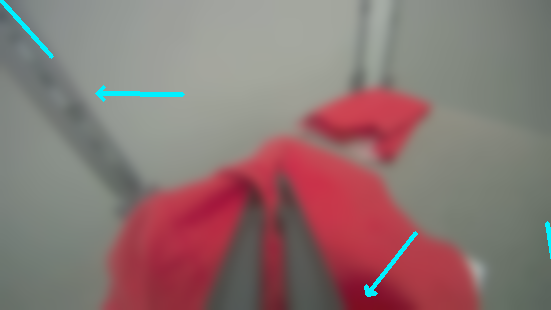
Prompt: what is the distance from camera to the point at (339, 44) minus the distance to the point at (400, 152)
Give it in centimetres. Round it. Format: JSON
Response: {"value_cm": 51}

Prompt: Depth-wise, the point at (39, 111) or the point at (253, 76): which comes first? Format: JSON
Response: {"value": "point at (39, 111)"}

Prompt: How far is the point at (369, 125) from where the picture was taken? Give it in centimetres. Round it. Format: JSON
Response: {"value_cm": 31}

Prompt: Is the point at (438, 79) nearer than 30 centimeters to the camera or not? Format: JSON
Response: {"value": false}

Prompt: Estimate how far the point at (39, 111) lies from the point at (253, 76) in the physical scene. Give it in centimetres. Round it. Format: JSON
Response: {"value_cm": 49}

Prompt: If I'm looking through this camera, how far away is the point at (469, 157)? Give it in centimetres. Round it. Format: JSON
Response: {"value_cm": 29}

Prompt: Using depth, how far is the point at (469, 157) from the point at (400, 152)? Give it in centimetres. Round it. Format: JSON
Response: {"value_cm": 9}

